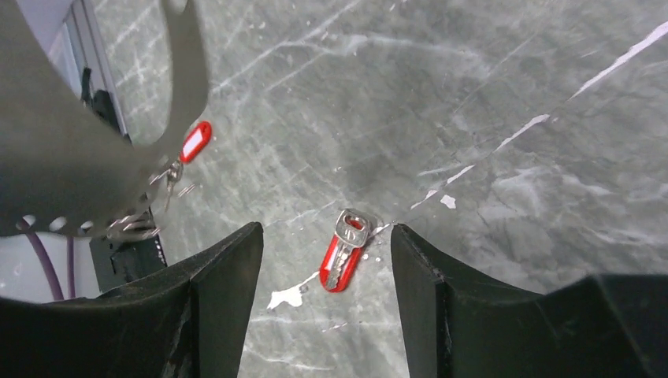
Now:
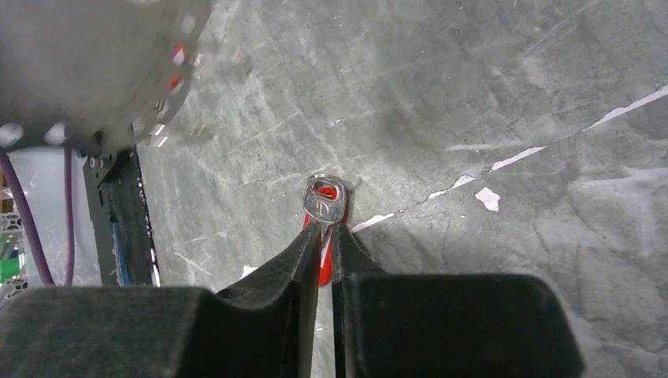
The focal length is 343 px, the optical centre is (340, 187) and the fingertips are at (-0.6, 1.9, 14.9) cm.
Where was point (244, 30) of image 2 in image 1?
[255, 112]
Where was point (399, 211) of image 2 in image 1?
[392, 221]
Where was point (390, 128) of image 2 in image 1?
[378, 168]
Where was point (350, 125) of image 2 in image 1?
[349, 169]
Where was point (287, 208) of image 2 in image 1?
[306, 237]
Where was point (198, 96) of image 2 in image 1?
[217, 164]
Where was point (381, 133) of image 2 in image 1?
[372, 171]
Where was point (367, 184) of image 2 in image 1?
[367, 207]
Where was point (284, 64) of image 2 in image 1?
[292, 133]
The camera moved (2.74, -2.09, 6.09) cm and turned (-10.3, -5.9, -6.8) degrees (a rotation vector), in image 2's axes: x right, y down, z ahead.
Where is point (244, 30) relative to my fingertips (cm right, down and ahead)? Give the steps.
Same point in image 1: (255, 112)
Lens distortion: small
Corrected for the turn = (255, 112) rotated by (10.3, 5.9, 6.8) degrees = (301, 38)
Parallax in x = 301 - 244 = 57 px
Pixels from centre = 301 - 340 = -39 px
Depth = (focal length * move right - pixels from centre * move ahead) / parallax = (343 * 2.74 - (-39) * 6.09) / 57 = (939.82 - (-237.51)) / 57 = 1177.33 / 57 = 20.7 cm
Right of the camera = (x - centre x) * depth / focal length = (244 - 340) * 20.7 / 343 = -5.8 cm
Down from the camera = (y - centre y) * depth / focal length = (30 - 187) * 20.7 / 343 = -9.5 cm
Offset = (right, down, depth) - fingertips = (-5.8, -9.5, 20.7) - (-0.6, 1.9, 14.9) = (-5.2, -11.4, 5.8) cm
Would closing now pinch that exact spot? no
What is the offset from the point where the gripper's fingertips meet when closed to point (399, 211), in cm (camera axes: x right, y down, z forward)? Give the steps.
Same point in image 1: (392, 221)
Lens distortion: small
Corrected for the turn = (392, 221) rotated by (10.3, 5.9, 6.8) degrees = (428, 167)
Parallax in y = 167 - 211 = -44 px
Pixels from centre = 167 - 187 = -20 px
Depth = (focal length * move down - pixels from centre * move ahead) / parallax = (343 * (-2.09) - (-20) * 6.09) / (-44) = (-716.87 - (-121.8)) / (-44) = -595.07 / (-44) = 13.5 cm
Right of the camera = (x - centre x) * depth / focal length = (399 - 340) * 13.5 / 343 = 2.3 cm
Down from the camera = (y - centre y) * depth / focal length = (211 - 187) * 13.5 / 343 = 0.9 cm
Offset = (right, down, depth) - fingertips = (2.3, 0.9, 13.5) - (-0.6, 1.9, 14.9) = (2.9, -1.0, -1.4) cm
Would closing now pinch that exact spot? maybe
